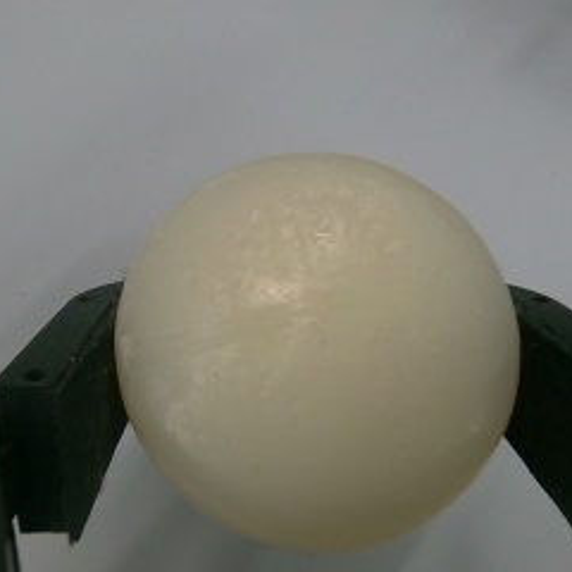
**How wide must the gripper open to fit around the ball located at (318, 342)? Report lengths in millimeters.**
56 millimeters.

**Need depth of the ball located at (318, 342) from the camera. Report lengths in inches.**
2.6 inches.

